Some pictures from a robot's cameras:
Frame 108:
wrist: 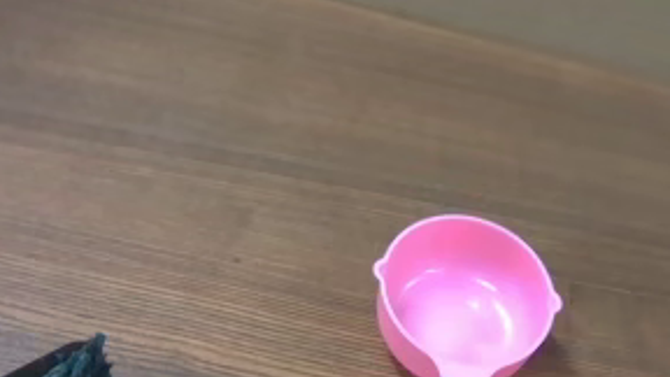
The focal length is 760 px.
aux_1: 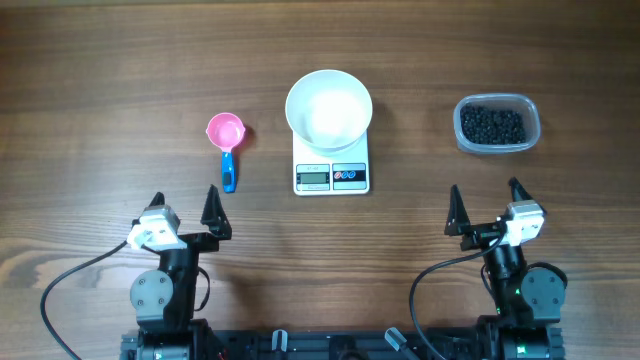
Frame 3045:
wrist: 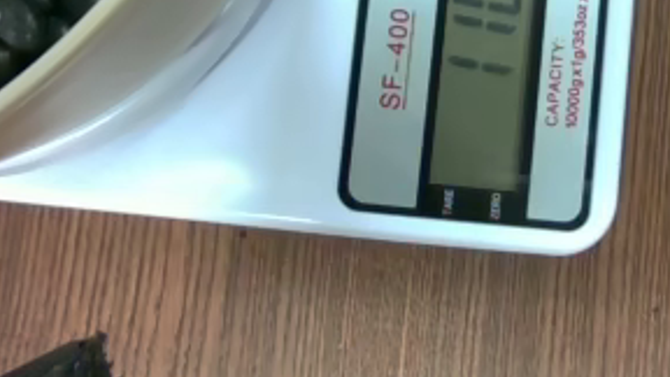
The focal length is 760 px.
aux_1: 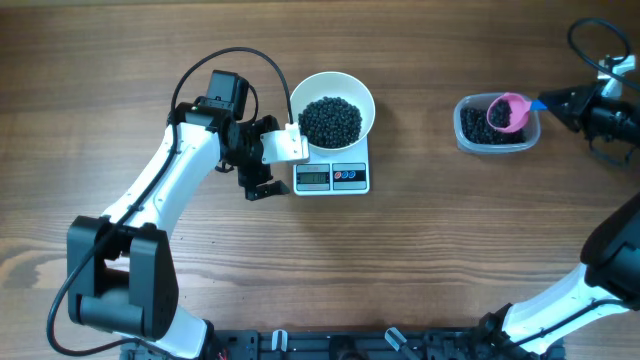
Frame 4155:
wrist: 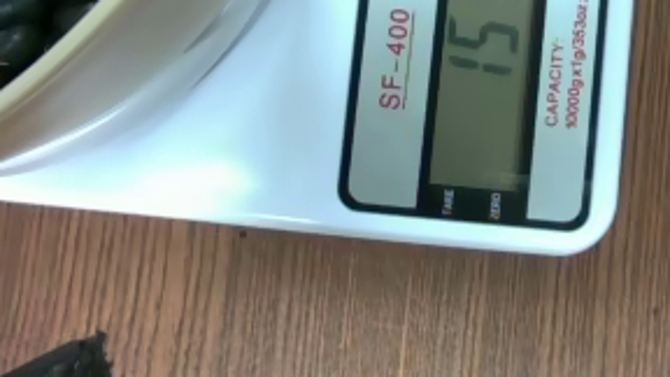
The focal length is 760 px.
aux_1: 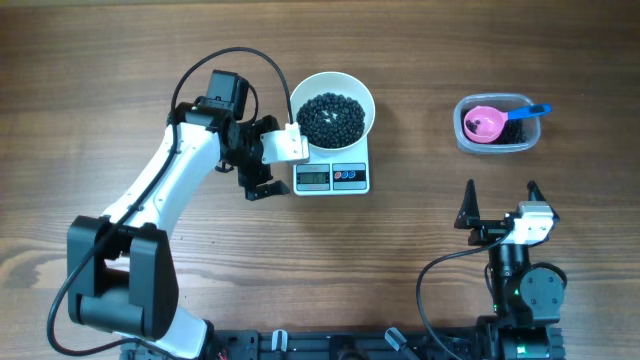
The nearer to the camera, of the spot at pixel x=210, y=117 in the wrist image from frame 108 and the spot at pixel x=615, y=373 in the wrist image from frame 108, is the spot at pixel x=615, y=373 in the wrist image from frame 108.
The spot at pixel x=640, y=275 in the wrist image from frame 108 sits 39 cm from the camera.
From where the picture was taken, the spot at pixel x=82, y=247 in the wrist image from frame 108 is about 35 cm away.
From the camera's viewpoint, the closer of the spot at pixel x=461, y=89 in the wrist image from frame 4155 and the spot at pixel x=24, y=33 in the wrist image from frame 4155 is the spot at pixel x=24, y=33 in the wrist image from frame 4155.
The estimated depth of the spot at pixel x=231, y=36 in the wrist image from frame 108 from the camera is 53 cm.
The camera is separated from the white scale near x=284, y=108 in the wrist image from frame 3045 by 17 cm.
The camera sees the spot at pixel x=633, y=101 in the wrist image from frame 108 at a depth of 56 cm.
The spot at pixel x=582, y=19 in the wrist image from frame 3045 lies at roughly 16 cm from the camera.
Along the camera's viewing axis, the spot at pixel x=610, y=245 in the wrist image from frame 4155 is 18 cm out.
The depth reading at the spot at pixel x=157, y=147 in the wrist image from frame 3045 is 17 cm.
